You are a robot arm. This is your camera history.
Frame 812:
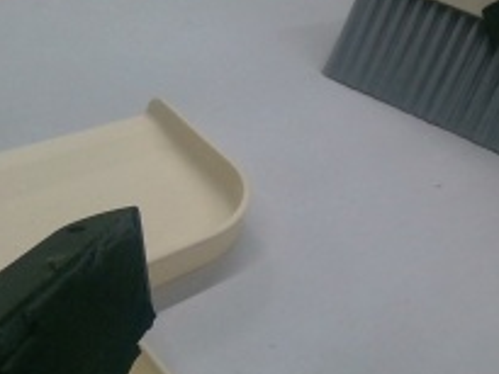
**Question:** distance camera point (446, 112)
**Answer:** Depth: 0.308 metres.

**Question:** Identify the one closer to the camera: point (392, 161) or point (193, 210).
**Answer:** Point (193, 210) is in front.

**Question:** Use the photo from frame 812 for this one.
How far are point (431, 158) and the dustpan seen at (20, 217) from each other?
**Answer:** My estimate is 0.200 metres.

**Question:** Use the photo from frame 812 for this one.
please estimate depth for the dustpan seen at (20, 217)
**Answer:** Approximately 0.222 metres.

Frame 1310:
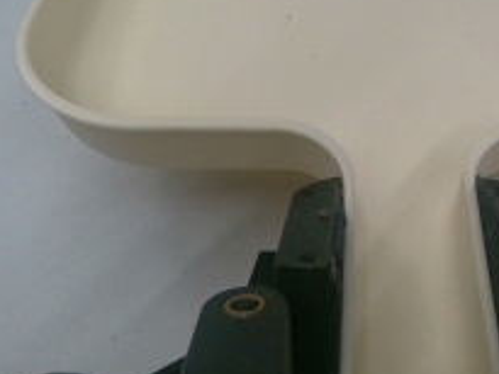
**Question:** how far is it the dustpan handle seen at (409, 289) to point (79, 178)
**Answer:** My estimate is 0.107 metres.

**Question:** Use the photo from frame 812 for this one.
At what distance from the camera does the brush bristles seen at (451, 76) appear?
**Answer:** Around 0.305 metres.

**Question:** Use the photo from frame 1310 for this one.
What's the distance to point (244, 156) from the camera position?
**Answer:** That's 0.102 metres.

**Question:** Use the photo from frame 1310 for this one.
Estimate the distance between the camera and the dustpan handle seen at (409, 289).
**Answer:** That's 0.091 metres.

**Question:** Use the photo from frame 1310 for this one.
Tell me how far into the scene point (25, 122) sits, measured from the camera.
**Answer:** Estimated at 0.177 metres.

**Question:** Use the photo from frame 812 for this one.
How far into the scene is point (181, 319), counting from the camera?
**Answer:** Its depth is about 0.191 metres.

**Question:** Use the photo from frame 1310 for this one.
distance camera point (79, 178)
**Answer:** Roughly 0.163 metres.

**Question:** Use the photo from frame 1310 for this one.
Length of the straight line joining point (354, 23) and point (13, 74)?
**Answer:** My estimate is 0.113 metres.

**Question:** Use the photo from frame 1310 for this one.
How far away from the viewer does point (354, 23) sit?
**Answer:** The depth is 0.135 metres.

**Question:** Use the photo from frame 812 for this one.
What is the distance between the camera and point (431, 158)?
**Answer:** It's about 0.284 metres away.

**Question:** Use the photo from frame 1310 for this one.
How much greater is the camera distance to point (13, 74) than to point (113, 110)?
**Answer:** I'd say 0.059 metres.

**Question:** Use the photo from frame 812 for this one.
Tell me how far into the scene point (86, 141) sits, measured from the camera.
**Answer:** Depth: 0.262 metres.

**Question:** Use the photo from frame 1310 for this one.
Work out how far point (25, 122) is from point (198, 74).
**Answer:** 0.071 metres or so.

